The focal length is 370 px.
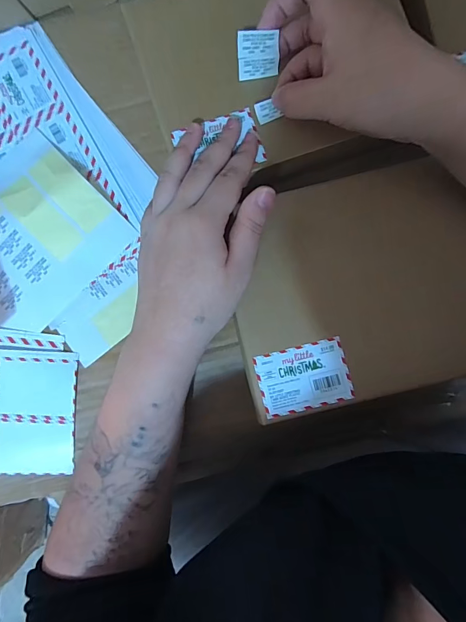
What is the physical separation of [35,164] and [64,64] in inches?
3.79

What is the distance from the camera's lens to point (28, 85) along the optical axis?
1.038 ft

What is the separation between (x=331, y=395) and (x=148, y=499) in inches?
5.97

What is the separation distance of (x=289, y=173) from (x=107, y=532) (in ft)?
0.976

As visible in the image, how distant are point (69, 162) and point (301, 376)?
0.849 feet

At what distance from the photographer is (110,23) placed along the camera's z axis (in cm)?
32.3

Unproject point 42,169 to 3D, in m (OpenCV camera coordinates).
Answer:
(-0.163, -0.121, 0.309)

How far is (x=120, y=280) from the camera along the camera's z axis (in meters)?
0.314

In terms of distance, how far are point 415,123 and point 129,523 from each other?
1.048ft

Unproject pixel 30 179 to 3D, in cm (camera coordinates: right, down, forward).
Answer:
(-17.3, -11.2, 30.8)

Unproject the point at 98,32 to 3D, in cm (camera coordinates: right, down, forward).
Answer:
(-12.2, -25.0, 32.4)

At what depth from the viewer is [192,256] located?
237 mm

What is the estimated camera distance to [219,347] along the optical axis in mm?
309

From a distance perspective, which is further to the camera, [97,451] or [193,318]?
[97,451]

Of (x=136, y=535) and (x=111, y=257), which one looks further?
(x=111, y=257)

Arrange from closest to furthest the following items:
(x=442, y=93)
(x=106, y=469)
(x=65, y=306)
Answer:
(x=442, y=93) → (x=106, y=469) → (x=65, y=306)

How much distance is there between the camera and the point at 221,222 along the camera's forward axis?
0.797 ft

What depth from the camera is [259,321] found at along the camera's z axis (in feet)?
0.893

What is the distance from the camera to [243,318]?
10.72 inches

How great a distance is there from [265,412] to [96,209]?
21.2 centimetres

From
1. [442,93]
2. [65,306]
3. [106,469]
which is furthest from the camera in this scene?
[65,306]

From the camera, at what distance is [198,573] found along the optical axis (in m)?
0.240

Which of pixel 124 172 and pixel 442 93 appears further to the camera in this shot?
pixel 124 172
